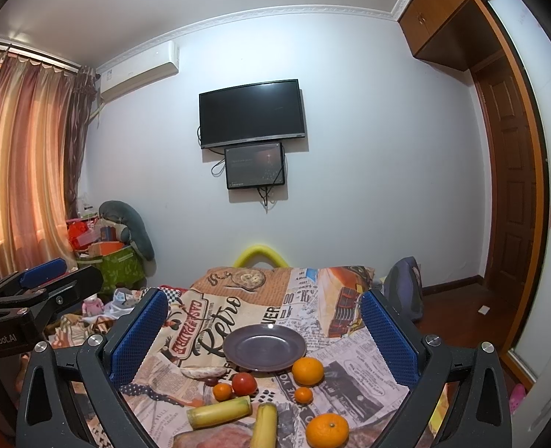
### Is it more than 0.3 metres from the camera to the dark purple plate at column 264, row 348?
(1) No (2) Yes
(2) Yes

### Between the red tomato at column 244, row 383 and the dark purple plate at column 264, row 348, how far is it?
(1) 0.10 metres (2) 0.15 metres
(2) 0.15 metres

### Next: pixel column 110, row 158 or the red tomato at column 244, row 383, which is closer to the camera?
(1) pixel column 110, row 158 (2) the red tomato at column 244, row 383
(2) the red tomato at column 244, row 383

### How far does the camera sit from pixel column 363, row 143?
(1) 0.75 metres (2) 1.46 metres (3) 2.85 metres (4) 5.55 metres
(2) 1.46 metres

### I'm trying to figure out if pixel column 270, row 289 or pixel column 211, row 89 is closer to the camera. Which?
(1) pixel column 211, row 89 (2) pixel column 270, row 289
(2) pixel column 270, row 289

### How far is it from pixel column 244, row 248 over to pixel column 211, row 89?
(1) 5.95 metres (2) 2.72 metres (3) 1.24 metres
(3) 1.24 metres

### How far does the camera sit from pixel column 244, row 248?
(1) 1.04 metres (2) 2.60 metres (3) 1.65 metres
(3) 1.65 metres

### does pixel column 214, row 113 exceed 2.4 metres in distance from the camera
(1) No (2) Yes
(1) No

